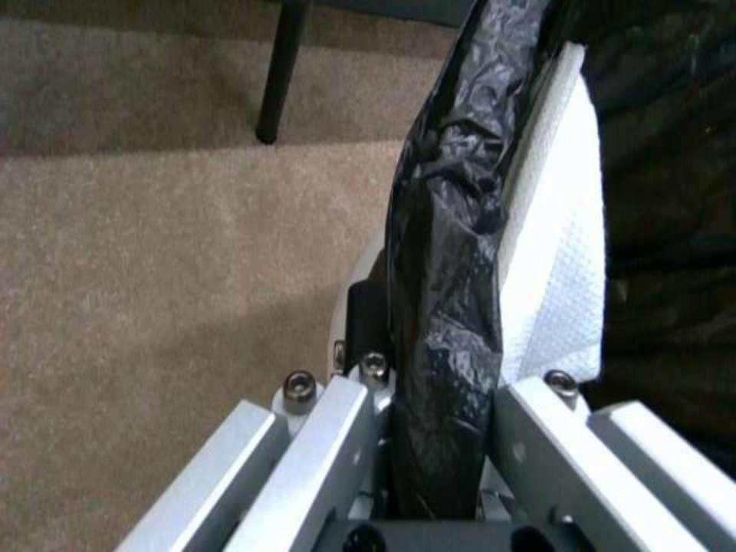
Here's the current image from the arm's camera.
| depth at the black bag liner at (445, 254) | 0.093m |
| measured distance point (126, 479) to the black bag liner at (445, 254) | 0.371m |
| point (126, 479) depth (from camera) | 0.337m |
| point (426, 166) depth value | 0.098m |
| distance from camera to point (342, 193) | 0.517m |
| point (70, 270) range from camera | 0.359m |
